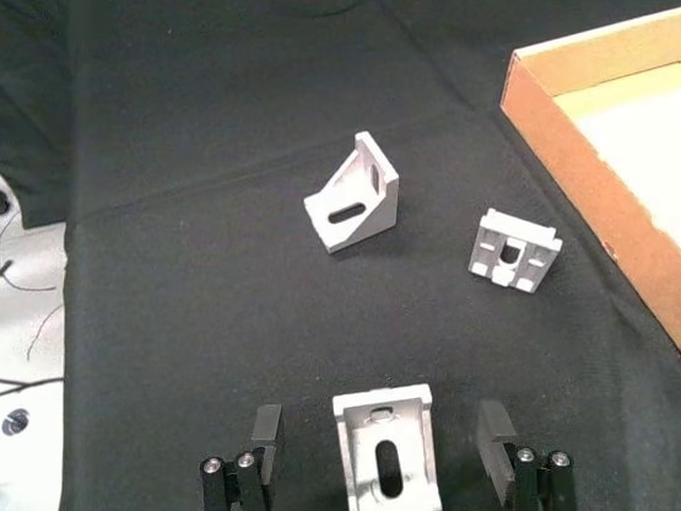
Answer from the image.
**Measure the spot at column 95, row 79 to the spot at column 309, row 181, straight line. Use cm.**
18.8 cm

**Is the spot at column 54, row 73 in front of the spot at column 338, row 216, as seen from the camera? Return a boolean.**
false

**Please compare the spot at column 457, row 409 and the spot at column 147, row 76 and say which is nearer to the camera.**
the spot at column 457, row 409

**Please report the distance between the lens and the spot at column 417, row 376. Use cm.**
21.9 cm

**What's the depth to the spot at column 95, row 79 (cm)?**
34.4 cm

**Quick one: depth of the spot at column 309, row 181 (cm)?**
28.3 cm

